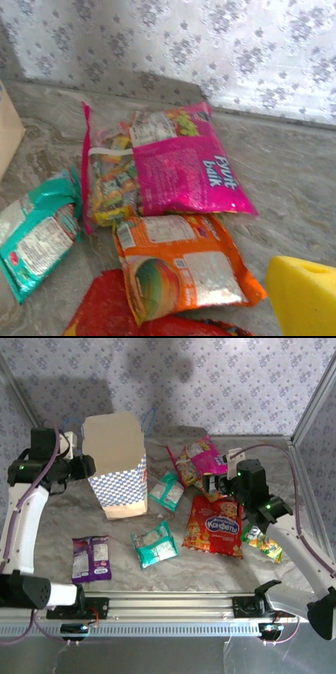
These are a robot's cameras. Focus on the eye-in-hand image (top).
What lateral offset do the fingertips have to make up to be aligned with the orange packet seen at (x=184, y=269)? I need it in millimeters. Reply in plain English.

59 millimetres right to line up with the orange packet seen at (x=184, y=269).

What is the depth gap between the gripper fingertips and the orange packet seen at (x=184, y=269), along the approach direction only? I need it in millimeters. Reply in plain English.

The orange packet seen at (x=184, y=269) is 150 millimetres ahead.

